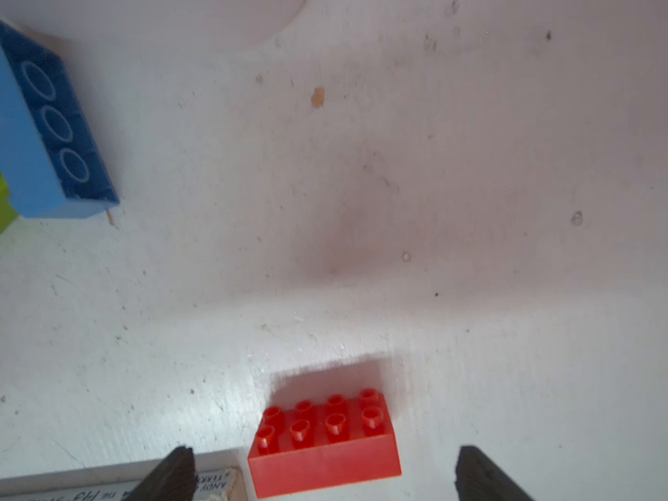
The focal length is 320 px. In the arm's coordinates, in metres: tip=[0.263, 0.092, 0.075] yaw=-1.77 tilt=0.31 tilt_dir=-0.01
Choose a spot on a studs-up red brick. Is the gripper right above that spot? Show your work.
Studs-up red brick: at (322, 446)
Spot straight below the gripper: (327, 366)
Offset right in the image ≈ -0.002 m
Offset up in the image ≈ -0.022 m
Image right, in the arm's axes = (cos(yaw), sin(yaw)) = (cos(-1.77), sin(-1.77)) = (-0.198, -0.980)
Image up, in the arm's axes = (-sin(yaw), cos(yaw)) = (0.980, -0.198)
Move = offset right * image right + offset up * image up = -0.002 * (-0.198, -0.980) + (-0.022) * (0.980, -0.198) = (-0.021, 0.006) m
Goal = tip + move = (0.263, 0.092) + (-0.021, 0.006) = (0.242, 0.098) m
Distance to move = sqrt((-0.021)^2 + 0.006^2) = 0.022 m
Lined up (within 0.02 m)? 0.022 >= 0.02, so no
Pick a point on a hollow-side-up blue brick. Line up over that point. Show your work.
Hollow-side-up blue brick: at (25, 111)
Spot straight below the gripper: (327, 366)
Offset right in the image ≈ -0.107 m
Offset up in the image ≈ 0.104 m
Image right, in the arm's axes = (cos(yaw), sin(yaw)) = (cos(-1.77), sin(-1.77)) = (-0.198, -0.980)
Image up, in the arm's axes = (-sin(yaw), cos(yaw)) = (0.980, -0.198)
Move = offset right * image right + offset up * image up = -0.107 * (-0.198, -0.980) + 0.104 * (0.980, -0.198) = (0.123, 0.084) m
Goal = tip + move = (0.263, 0.092) + (0.123, 0.084) = (0.386, 0.176) m
Distance to move = sqrt(0.123^2 + 0.084^2) = 0.149 m
Lined up to begin with (within 0.02 m)? 0.149 >= 0.02, so no
